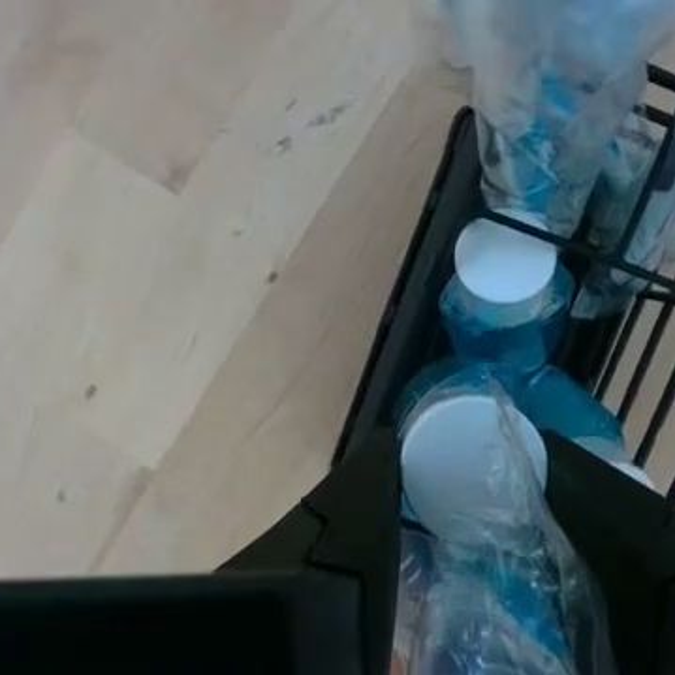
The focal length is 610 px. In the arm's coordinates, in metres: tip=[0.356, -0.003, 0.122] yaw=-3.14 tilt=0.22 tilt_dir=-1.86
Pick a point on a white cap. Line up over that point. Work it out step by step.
White cap: pixel (504, 260)
Where the gripper would land: (467, 450)
Error right in the image ≈ 0.009 m
Error up in the image ≈ 0.034 m
Image right, in the arm's axes = (cos(yaw), sin(yaw)) = (cos(-3.14), sin(-3.14)) = (-1.000, -0.002)
Image up, in the arm's axes = (-sin(yaw), cos(yaw)) = (0.002, -1.000)
Move = error right × image right + error up × image up = 0.009 × (-1.000, -0.002) + 0.034 × (0.002, -1.000) = (-0.009, -0.034) m
New position = tip + move = (0.356, -0.003) + (-0.009, -0.034) = (0.347, -0.037) m
Length of the move = √((-0.009)² + (-0.034)²) = 0.035 m
Lined up before moving (within 0.02 m)? 0.035 ≥ 0.02, so no
